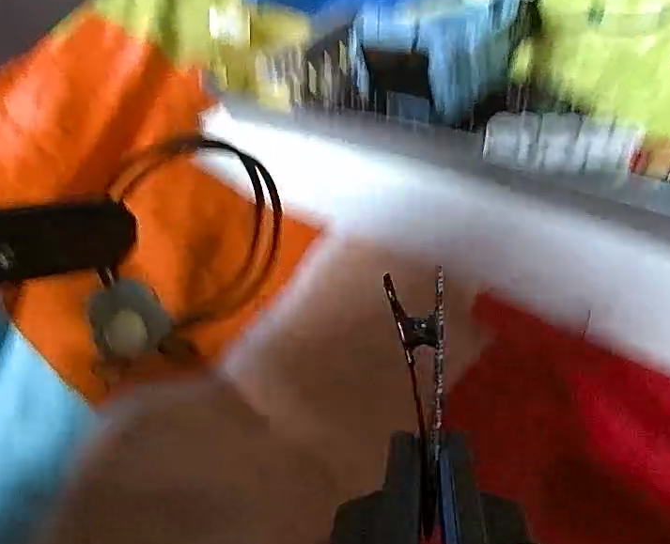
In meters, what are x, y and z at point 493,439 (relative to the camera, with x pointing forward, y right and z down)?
(0.159, 0.046, 0.049)

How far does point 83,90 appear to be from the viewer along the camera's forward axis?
0.402 m

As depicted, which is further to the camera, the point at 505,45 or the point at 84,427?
the point at 505,45

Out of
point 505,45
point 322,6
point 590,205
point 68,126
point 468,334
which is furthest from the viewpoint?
point 68,126

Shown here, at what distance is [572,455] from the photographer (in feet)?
0.476

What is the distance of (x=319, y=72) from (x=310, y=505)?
0.179 metres

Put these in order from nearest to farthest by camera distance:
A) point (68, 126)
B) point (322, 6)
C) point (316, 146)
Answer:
point (316, 146) < point (322, 6) < point (68, 126)

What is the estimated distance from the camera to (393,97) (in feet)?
0.723

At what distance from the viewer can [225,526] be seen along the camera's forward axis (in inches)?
5.71

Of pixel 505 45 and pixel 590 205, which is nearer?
pixel 590 205

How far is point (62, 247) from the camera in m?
0.137

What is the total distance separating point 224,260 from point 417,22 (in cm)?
12.6

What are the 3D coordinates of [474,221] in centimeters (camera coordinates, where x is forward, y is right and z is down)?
(19.9, 4.8, -1.8)

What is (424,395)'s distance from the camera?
0.179 meters

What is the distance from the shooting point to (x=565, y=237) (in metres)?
0.177

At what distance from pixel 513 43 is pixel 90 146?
254mm

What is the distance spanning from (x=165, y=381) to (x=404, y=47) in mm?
147

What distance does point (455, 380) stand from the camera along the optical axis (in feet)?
0.580

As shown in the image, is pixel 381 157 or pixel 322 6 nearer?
pixel 381 157

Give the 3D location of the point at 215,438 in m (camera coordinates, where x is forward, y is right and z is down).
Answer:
(0.177, -0.039, 0.052)

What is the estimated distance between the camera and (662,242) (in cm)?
15.2

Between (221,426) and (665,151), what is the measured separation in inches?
6.82

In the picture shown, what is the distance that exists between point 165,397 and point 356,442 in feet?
0.221
